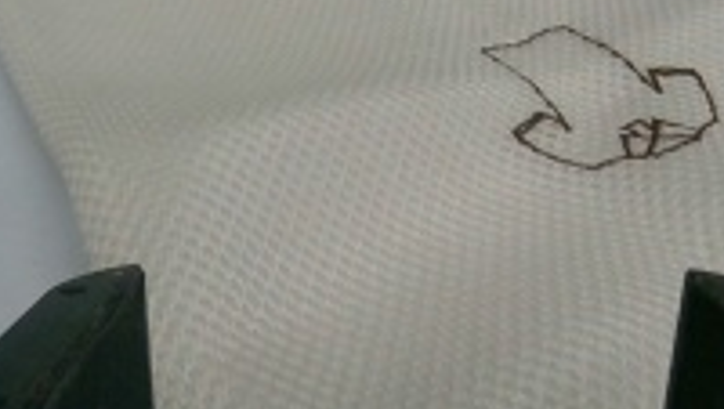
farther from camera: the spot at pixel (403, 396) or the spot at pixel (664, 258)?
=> The spot at pixel (664, 258)
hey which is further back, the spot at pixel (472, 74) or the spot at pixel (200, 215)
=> The spot at pixel (472, 74)
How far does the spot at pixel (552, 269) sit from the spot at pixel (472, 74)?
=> 3.3 in
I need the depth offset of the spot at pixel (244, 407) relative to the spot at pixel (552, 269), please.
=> -1.3 in
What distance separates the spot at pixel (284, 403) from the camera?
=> 6.7 in
